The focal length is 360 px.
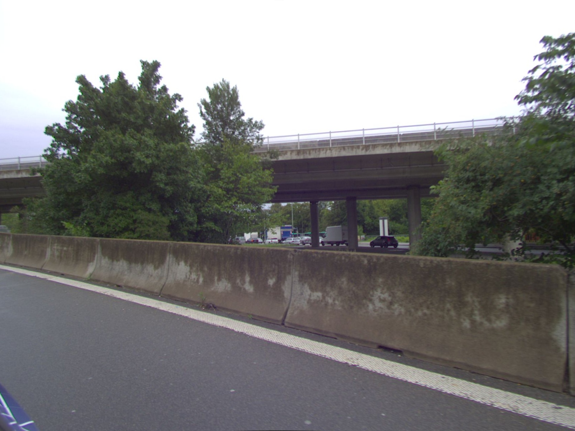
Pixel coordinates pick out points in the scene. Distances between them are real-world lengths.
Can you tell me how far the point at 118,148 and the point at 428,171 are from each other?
2244cm

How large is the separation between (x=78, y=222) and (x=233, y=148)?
24.3 ft

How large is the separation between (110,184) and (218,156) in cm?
544

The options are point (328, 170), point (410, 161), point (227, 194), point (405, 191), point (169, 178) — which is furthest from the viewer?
point (405, 191)

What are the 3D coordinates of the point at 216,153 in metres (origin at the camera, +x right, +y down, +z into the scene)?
(-3.48, -2.99, 17.64)

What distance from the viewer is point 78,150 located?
13868 millimetres

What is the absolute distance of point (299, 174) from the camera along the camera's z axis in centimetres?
2783

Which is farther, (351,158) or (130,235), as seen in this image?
(351,158)

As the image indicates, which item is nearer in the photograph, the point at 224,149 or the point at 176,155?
the point at 176,155

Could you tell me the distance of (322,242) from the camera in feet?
193

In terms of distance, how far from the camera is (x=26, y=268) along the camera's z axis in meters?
10.8

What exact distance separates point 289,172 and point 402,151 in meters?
9.21

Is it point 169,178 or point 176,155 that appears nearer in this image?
point 176,155

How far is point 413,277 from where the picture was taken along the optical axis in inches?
694

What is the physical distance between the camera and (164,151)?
12573 millimetres

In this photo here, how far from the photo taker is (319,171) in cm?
2878

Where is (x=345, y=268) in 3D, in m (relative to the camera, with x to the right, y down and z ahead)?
(3.87, 3.42, 23.98)

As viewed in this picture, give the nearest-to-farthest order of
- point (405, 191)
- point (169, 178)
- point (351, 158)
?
point (169, 178), point (351, 158), point (405, 191)

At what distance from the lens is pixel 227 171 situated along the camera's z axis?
1695 cm

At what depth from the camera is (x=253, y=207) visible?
18.5 metres

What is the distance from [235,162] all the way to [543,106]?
1470 centimetres

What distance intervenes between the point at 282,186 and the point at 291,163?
425 centimetres

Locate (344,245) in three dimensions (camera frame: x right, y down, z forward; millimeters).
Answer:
(8456, 4321, 53568)
